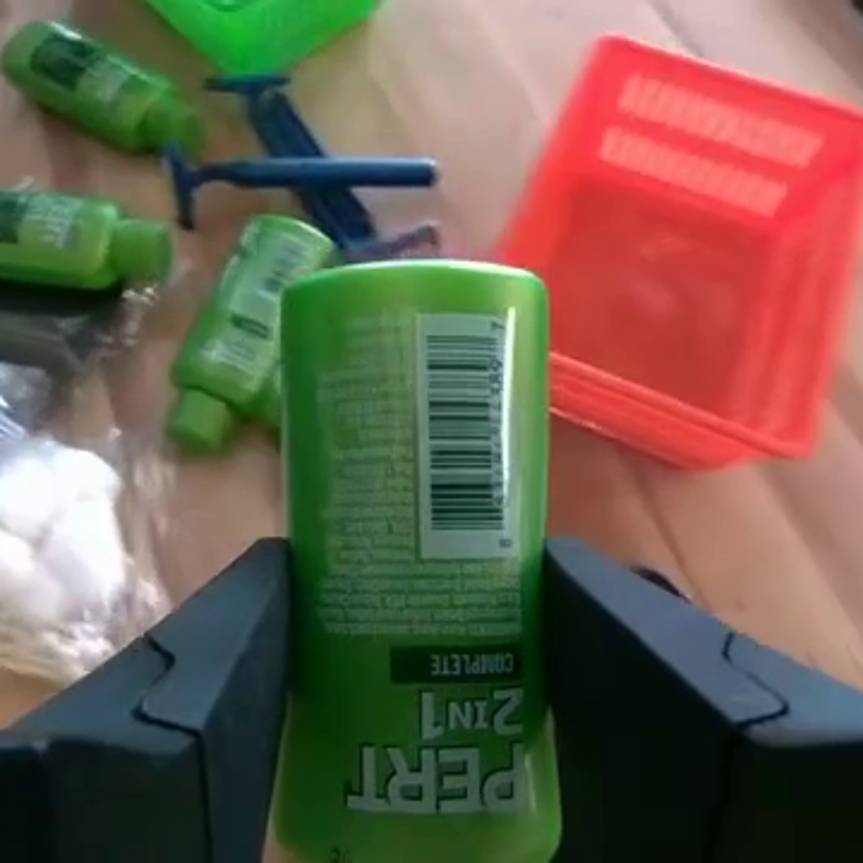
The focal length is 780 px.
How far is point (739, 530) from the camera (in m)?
0.280
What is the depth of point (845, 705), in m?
0.061
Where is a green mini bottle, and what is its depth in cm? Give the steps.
Location: (37, 238)
Edge pixels: (35, 285), (46, 192)
Span in pixels = √((46 − 35)² + (285 − 192)²) = 94 px
True span ≈ 3.6 cm
Depth = focal length × true span / span in pixels = 780 × 3.6 / 94 = 29.9 cm
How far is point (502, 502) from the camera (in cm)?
9.3
